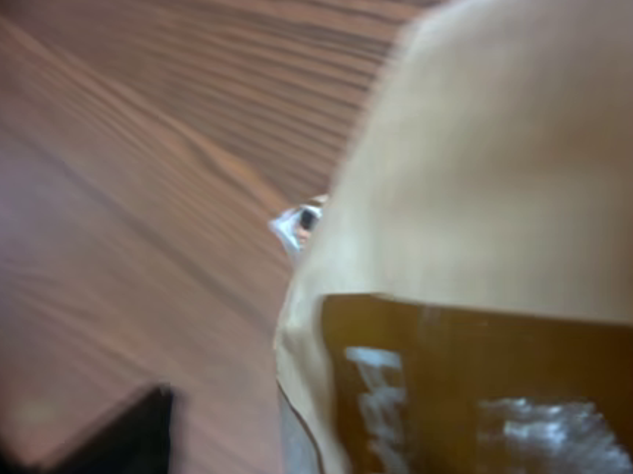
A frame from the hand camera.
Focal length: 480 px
Q: What's the camera's distance to the spot at pixel [106, 266]?
A: 13.3 inches
Q: If you measured from the camera, would the spot at pixel [129, 427] or the spot at pixel [238, 458] be closer?
A: the spot at pixel [129, 427]
Q: Hey, which is nearer the camera, the spot at pixel [31, 100] or the spot at pixel [551, 122]?
A: the spot at pixel [551, 122]
Q: Which has the larger distance to the camera, the spot at pixel [272, 411] or the spot at pixel [33, 37]?
A: the spot at pixel [33, 37]
